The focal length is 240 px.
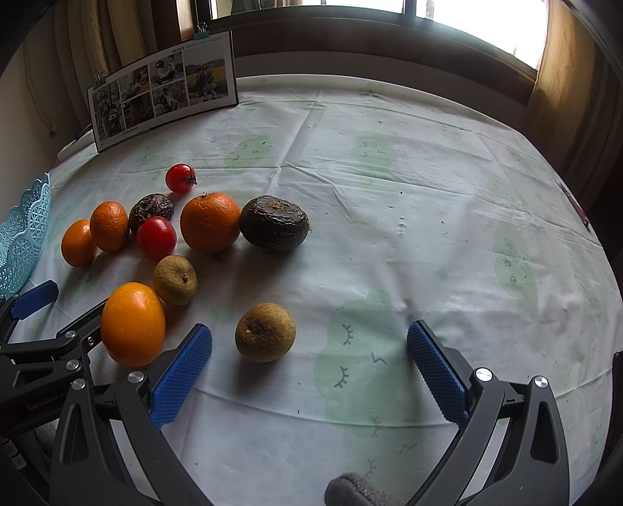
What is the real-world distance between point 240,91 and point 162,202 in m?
0.339

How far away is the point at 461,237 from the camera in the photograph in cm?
14.7

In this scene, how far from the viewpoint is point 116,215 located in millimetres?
132

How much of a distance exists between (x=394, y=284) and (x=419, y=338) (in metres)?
0.038

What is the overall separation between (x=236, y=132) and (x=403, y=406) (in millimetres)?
299

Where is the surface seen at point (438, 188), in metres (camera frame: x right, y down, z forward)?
(0.112, -0.060, 0.180)

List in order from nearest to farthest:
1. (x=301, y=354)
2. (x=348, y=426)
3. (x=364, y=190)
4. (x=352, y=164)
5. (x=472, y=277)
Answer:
(x=348, y=426) → (x=301, y=354) → (x=472, y=277) → (x=364, y=190) → (x=352, y=164)

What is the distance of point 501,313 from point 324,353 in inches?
4.47

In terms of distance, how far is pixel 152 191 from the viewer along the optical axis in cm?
18.8

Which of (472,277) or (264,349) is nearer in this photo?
(264,349)

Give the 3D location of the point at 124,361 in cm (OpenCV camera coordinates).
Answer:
(-9.0, 5.1, 8.2)

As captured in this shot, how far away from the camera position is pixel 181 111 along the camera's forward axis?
300 mm

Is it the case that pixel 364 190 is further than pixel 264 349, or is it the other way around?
pixel 364 190

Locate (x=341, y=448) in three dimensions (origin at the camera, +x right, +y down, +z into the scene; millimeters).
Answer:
(14, 84, 80)

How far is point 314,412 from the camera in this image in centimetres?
9.1

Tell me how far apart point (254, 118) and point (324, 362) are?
0.298 meters

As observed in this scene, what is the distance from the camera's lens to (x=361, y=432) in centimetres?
8.4

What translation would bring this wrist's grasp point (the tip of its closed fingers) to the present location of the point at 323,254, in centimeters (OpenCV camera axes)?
(0.7, -3.8, 1.2)

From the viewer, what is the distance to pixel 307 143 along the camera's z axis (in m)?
0.222

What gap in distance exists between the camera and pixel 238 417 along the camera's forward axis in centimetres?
8.9

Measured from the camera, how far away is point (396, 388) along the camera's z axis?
95mm

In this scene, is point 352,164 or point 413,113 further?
point 413,113

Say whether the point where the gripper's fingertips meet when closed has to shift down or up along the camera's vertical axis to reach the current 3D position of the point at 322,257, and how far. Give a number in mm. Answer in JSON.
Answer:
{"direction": "up", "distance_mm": 36}

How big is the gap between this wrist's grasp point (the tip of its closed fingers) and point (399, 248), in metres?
0.070

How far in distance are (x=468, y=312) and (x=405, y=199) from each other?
0.315 ft

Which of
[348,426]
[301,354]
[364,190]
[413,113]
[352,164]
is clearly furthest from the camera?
[413,113]

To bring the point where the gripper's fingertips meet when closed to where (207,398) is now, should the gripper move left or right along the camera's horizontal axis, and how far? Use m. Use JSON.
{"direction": "left", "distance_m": 0.050}
